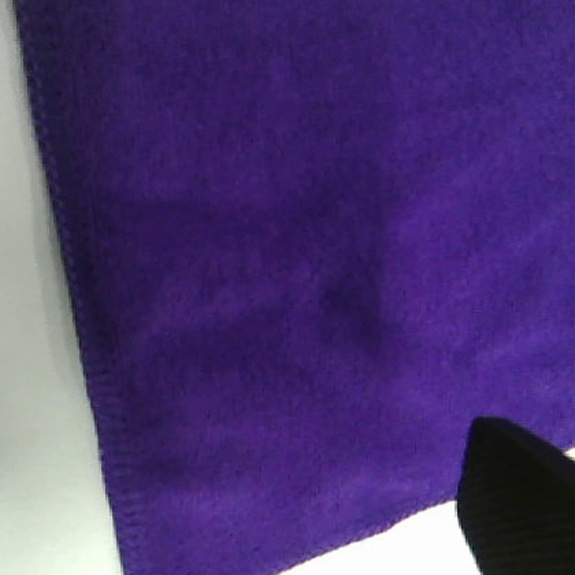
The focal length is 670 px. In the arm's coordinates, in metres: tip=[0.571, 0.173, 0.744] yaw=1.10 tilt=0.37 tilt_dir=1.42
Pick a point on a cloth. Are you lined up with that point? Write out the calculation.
Cloth: at (345, 218)
Spot straight below the gripper: (159, 422)
Error right in the image ~ 0.043 m
Error up in the image ~ 0.040 m
Image right, in the arm's axes = (cos(yaw), sin(yaw)) = (cos(1.10), sin(1.10)) = (0.454, 0.891)
Image up, in the arm's axes = (-sin(yaw), cos(yaw)) = (-0.891, 0.454)
Move = error right * image right + error up * image up = 0.043 * (0.454, 0.891) + 0.040 * (-0.891, 0.454) = (-0.016, 0.056) m
Goal = tip + move = (0.571, 0.173) + (-0.016, 0.056) = (0.555, 0.229) m
Length of the move = sqrt((-0.016)**2 + 0.056**2) = 0.058 m
Lined up (within 0.02 m)? 0.058 >= 0.02, so no
